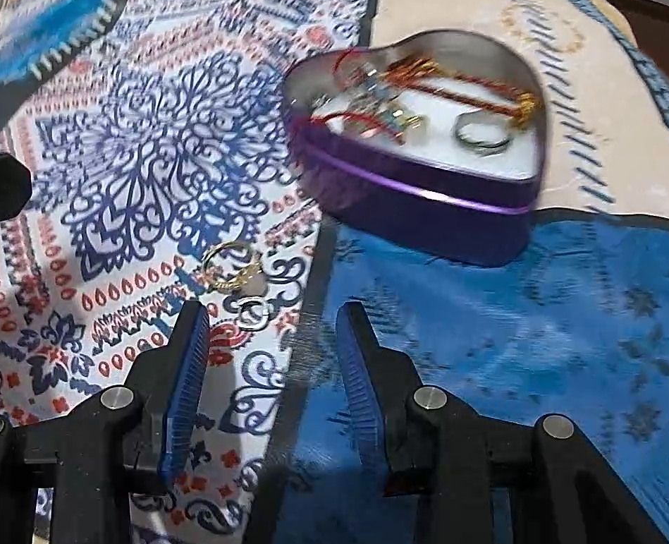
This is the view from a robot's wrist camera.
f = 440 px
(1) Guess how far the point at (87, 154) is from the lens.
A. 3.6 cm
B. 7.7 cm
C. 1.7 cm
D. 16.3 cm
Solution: D
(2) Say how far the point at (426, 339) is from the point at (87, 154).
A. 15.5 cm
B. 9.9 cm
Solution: A
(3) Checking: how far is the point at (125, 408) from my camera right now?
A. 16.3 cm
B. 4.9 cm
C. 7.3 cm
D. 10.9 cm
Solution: C
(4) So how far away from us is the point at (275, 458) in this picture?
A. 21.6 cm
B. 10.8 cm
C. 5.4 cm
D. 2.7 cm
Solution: B
